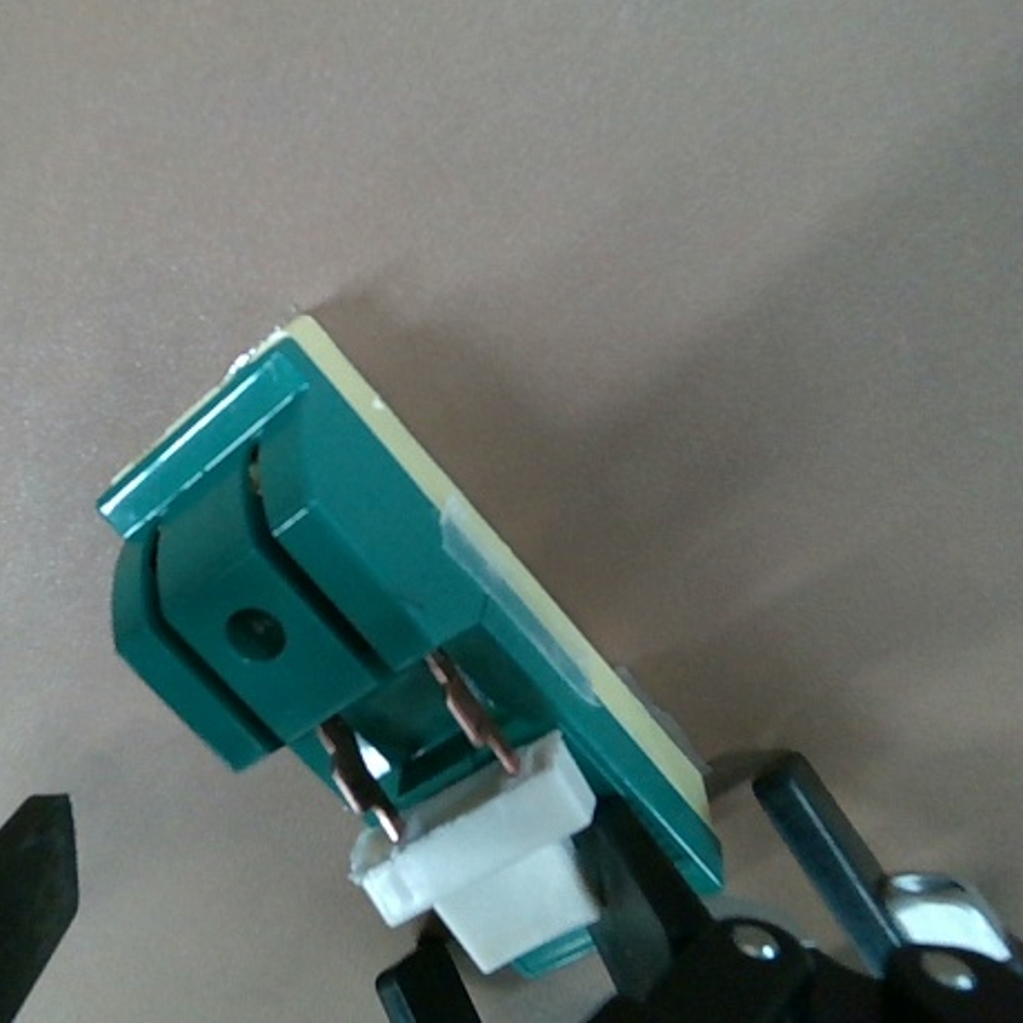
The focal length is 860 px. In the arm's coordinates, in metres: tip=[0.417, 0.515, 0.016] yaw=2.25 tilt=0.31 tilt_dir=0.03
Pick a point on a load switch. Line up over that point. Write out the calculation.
Load switch: at (314, 603)
Spot straight below the gripper: (350, 745)
Error right in the picture ≈ 0.007 m, ignoring height (the point only appears left of the landing spot because of the viewpoint)
Error up in the picture ≈ 0.058 m
Picture right, in the arm's axes = (cos(yaw), sin(yaw)) = (cos(2.25), sin(2.25)) = (-0.628, 0.778)
Picture up, in the arm's axes = (-sin(yaw), cos(yaw)) = (-0.778, -0.628)
Move = error right · picture right + error up · picture up = 0.007 · (-0.628, 0.778) + 0.058 · (-0.778, -0.628) = (-0.050, -0.031) m
Goal = tip + move = (0.417, 0.515) + (-0.050, -0.031) = (0.367, 0.484) m
Distance to move = √((-0.050)² + (-0.031)²) = 0.059 m
Lined up already (within 0.02 m)? 0.059 ≥ 0.02, so no
